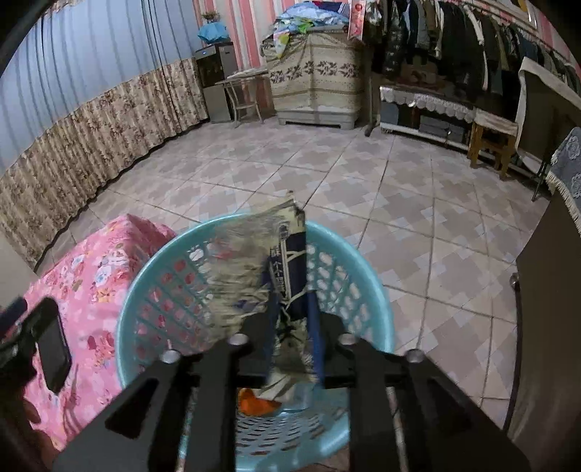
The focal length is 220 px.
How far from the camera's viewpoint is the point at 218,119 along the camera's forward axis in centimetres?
240.8

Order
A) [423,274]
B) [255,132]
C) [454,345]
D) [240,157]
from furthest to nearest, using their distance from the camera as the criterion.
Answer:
1. [255,132]
2. [240,157]
3. [423,274]
4. [454,345]

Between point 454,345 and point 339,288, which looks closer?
point 339,288

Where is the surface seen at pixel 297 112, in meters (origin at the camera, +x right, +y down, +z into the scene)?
(0.049, -1.125, 1.780)

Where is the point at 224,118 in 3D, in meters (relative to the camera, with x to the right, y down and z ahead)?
(-0.818, -1.456, 2.363)

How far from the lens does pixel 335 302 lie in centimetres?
23.8

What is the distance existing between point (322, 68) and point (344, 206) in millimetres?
1235

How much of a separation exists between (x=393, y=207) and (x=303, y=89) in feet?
4.259

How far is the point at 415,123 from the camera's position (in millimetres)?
1409

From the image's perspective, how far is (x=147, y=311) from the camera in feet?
0.643

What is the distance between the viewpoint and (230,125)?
87.80 inches

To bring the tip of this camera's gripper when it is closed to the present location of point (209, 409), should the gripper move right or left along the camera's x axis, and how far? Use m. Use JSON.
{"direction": "left", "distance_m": 0.023}

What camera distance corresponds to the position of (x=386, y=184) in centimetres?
109.5

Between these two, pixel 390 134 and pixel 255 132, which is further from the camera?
pixel 255 132

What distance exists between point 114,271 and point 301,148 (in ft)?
4.801

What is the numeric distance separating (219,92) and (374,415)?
9.310 feet

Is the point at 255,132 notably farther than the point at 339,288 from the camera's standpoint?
Yes

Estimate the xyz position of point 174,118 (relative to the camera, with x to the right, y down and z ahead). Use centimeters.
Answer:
(-140.6, -144.3, 213.3)

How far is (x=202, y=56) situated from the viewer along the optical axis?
5.883 ft

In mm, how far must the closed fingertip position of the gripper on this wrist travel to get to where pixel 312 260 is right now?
115

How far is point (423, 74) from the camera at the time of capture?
1.291m

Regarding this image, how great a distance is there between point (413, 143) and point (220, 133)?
1807 millimetres

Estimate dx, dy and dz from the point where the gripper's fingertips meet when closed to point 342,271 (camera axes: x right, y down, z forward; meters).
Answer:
(0.046, -0.006, 0.075)

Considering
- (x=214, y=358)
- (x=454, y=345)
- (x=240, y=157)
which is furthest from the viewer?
(x=240, y=157)

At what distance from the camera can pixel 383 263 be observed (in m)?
0.768

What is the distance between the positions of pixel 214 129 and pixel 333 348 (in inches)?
105.38

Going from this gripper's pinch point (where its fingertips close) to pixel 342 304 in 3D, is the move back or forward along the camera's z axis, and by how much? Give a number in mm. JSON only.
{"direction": "forward", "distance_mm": 96}
